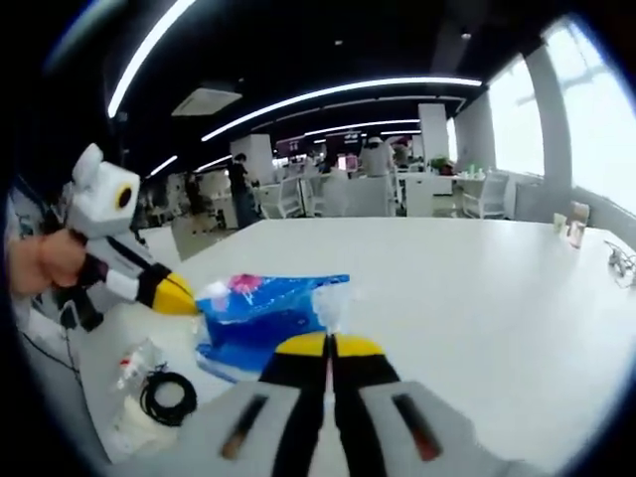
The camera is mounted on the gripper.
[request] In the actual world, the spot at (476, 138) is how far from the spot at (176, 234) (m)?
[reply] 7.81 meters
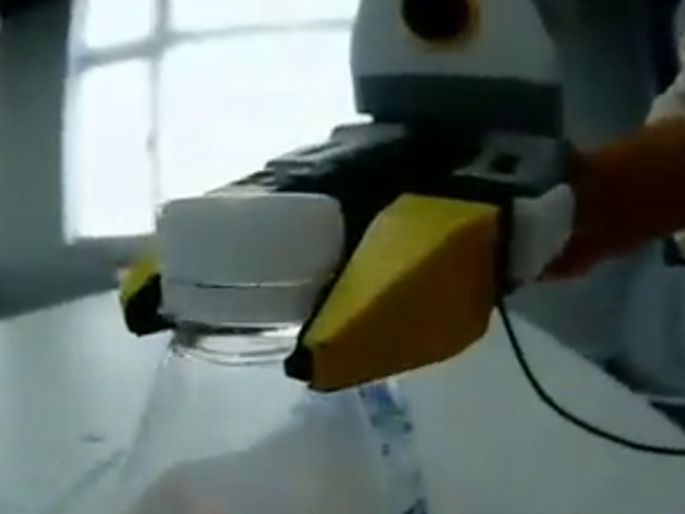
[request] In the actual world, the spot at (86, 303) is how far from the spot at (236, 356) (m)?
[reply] 1.23 meters
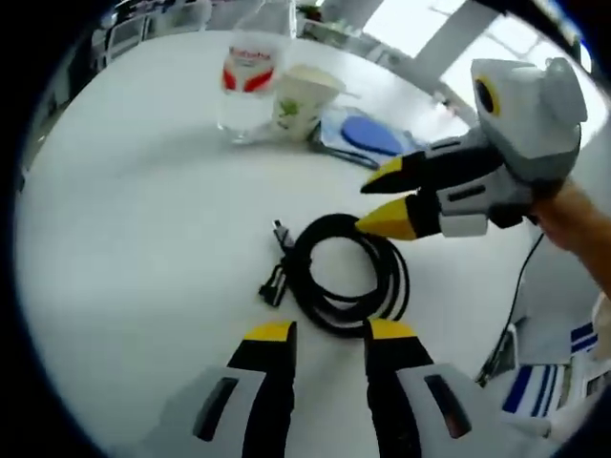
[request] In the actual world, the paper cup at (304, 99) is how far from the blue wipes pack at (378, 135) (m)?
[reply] 0.16 meters
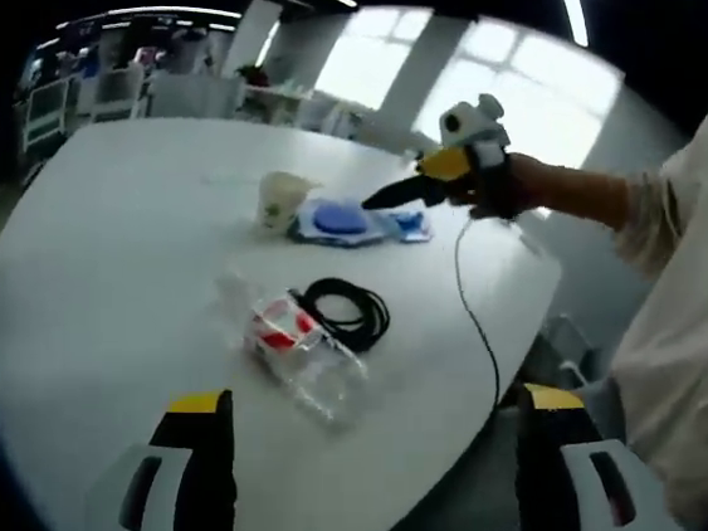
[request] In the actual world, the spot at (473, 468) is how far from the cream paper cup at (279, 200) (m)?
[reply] 0.41 meters
